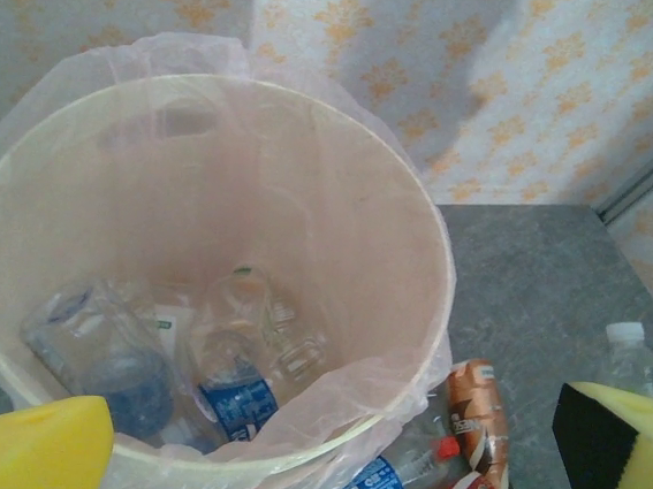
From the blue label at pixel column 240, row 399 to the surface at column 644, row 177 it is 31.5 inches.
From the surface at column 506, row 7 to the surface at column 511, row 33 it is 1.5 inches.
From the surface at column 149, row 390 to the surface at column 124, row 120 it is 7.6 inches.
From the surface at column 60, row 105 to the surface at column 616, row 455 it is 11.9 inches.
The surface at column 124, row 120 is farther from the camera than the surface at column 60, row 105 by 1.6 inches.
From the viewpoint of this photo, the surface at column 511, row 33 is 19.8 inches away.
